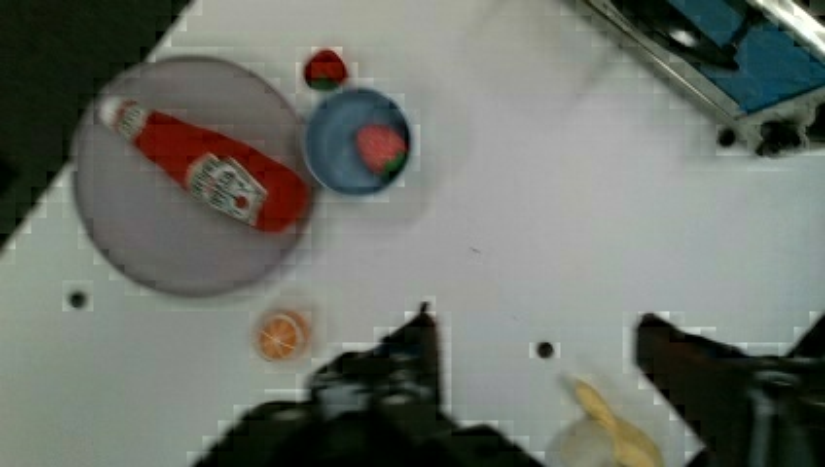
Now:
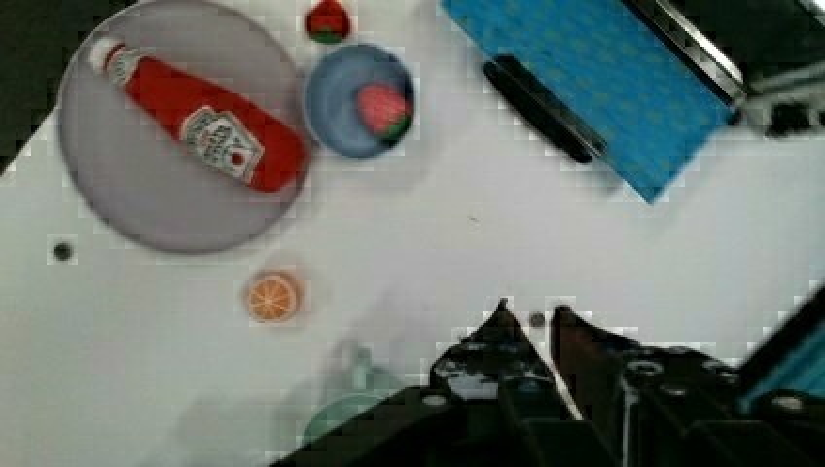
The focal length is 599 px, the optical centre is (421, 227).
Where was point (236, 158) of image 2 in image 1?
[240, 201]
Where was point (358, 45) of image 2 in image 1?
[358, 91]
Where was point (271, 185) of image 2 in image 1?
[273, 228]
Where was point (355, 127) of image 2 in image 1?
[354, 168]
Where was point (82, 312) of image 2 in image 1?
[99, 357]
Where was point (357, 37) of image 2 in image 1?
[356, 83]
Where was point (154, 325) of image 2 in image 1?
[169, 367]
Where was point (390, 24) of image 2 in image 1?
[384, 67]
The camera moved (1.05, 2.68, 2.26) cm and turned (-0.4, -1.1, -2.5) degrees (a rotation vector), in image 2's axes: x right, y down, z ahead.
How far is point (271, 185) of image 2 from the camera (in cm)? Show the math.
In image 1: (273, 228)
Lens distortion: small
Corrected for the turn = (273, 228) rotated by (0.4, 1.1, 2.5) degrees = (285, 218)
Parallax in y = 218 - 185 = 33 px
Pixels from centre = 218 - 227 = -9 px
Depth = (focal length * move down - pixels from centre * move ahead) / parallax = (599 * 2.68 - (-9) * 2.26) / 33 = (1605.32 - (-20.34)) / 33 = 1625.66 / 33 = 49.3 cm
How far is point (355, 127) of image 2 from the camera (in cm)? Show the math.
In image 1: (354, 168)
Lens distortion: small
Corrected for the turn = (354, 168) rotated by (0.4, 1.1, 2.5) degrees = (368, 161)
Parallax in y = 161 - 127 = 34 px
Pixels from centre = 161 - 227 = -66 px
Depth = (focal length * move down - pixels from centre * move ahead) / parallax = (599 * 2.68 - (-66) * 2.26) / 34 = (1605.32 - (-149.16)) / 34 = 1754.48 / 34 = 51.6 cm
